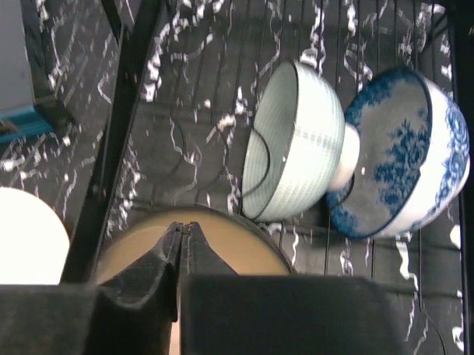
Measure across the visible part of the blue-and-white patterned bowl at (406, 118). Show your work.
Real size ≈ 9.6 cm
Opposite edges: (386, 236), (421, 75)
Size in the image = sqrt((421 - 386)^2 + (236 - 75)^2) = 165 px
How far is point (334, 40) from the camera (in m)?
0.341
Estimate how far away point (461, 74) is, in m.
0.289
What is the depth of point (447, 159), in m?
0.179
